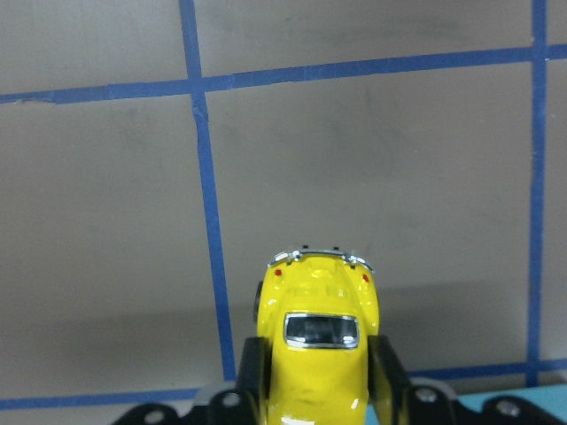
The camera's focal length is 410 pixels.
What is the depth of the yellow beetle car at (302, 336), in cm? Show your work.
Physical span ≈ 4.3 cm
Edge pixels: (260, 336), (367, 336)
Span in pixels = 367 - 260 = 107 px
Depth = focal length · physical span / span in pixels = 410 · 4.3 / 107 = 16.5 cm
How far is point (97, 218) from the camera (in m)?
0.309
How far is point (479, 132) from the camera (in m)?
0.294
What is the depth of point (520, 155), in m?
0.296
